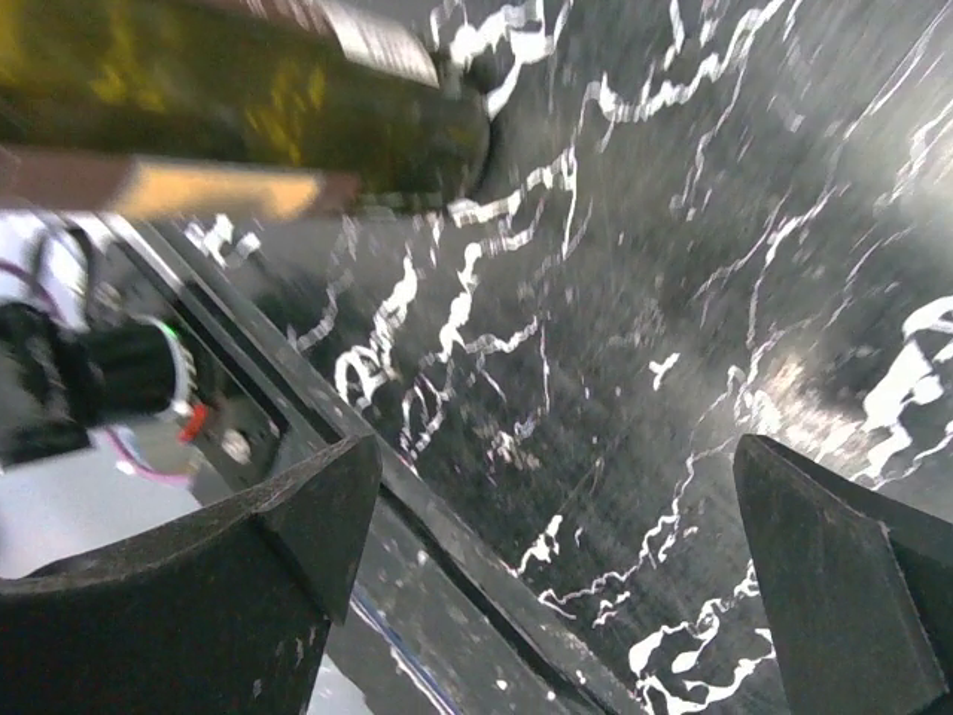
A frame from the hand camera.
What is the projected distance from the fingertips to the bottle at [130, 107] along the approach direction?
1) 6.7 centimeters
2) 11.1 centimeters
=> 1
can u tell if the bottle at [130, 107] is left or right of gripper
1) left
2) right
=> 1
